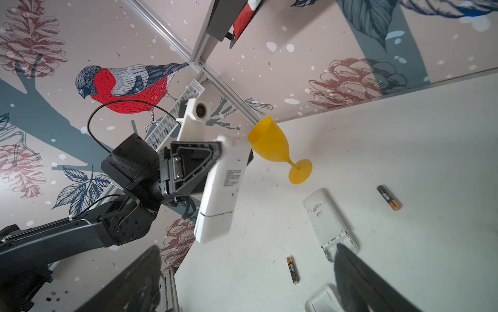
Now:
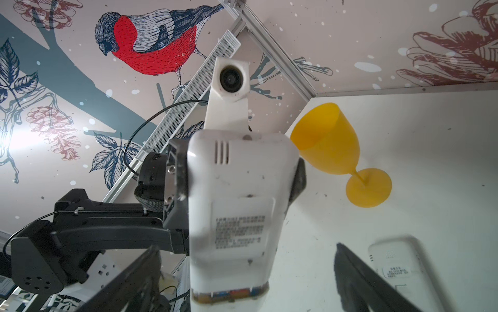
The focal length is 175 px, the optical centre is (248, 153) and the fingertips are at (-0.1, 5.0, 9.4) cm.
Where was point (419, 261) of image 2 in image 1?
[327, 197]
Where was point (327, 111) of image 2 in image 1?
[264, 121]
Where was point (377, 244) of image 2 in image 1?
[307, 198]
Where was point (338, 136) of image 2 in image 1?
[272, 134]
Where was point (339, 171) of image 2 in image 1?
[277, 158]
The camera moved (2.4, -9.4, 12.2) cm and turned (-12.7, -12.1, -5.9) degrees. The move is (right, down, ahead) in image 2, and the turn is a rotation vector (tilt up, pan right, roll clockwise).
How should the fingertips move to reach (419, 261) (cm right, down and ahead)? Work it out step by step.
In image 1: (327, 197)
Lens distortion: small
Without the rotation = (327, 197) rotated by (12.7, 12.1, 5.9) degrees = (369, 171)
Parallax in y = 171 - 261 = -90 px
Pixels from centre = 171 - 153 = 18 px
Depth = (focal length * move down - pixels from centre * move ahead) / parallax = (175 * (-9.4) - 18 * 12.2) / (-90) = (-1645 - 219.6) / (-90) = -1864.6 / (-90) = 20.7 cm
Right of the camera ~ 20.4 cm
Down from the camera ~ 12.0 cm
Offset = (right, down, depth) - fingertips = (20.4, 12.0, 20.7) - (-0.1, 5.0, 9.4) = (20.5, 7.0, 11.3) cm
Would the fingertips close on that exact spot? no
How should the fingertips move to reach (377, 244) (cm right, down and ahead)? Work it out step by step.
In image 1: (307, 198)
Lens distortion: small
Without the rotation = (307, 198) rotated by (12.7, 12.1, 5.9) degrees = (345, 169)
Parallax in y = 169 - 244 = -75 px
Pixels from centre = 169 - 153 = 16 px
Depth = (focal length * move down - pixels from centre * move ahead) / parallax = (175 * (-9.4) - 16 * 12.2) / (-75) = (-1645 - 195.2) / (-75) = -1840.2 / (-75) = 24.5 cm
Right of the camera ~ 18.2 cm
Down from the camera ~ 11.9 cm
Offset = (right, down, depth) - fingertips = (18.2, 11.9, 24.5) - (-0.1, 5.0, 9.4) = (18.3, 6.9, 15.1) cm
Would the fingertips close on that exact spot? no
